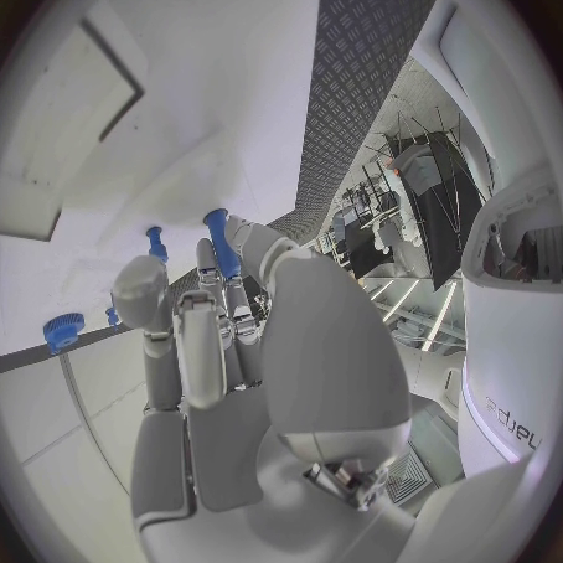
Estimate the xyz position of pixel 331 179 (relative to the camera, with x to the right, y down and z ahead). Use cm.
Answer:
(6.7, -10.9, 20.2)

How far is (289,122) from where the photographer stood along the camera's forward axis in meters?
0.087

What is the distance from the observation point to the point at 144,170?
0.187 ft

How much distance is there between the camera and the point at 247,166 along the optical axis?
10.7 centimetres

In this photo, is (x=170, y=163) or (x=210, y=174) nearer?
(x=170, y=163)

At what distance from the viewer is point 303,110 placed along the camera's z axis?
0.083 metres

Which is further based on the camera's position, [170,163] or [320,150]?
[320,150]

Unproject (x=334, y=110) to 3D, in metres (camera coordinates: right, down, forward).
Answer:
(0.038, -0.097, 0.092)

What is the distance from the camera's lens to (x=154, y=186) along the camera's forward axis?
69mm

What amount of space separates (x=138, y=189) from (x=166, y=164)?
0.019 metres

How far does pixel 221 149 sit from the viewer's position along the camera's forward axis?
8.0 centimetres

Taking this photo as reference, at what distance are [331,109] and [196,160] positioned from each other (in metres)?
0.093

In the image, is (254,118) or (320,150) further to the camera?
(320,150)

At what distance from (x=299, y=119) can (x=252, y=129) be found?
33mm

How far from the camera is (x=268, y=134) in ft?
0.292

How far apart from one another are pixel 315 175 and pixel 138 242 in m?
0.181

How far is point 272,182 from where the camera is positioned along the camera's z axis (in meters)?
0.144

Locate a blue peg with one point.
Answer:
(221,241)
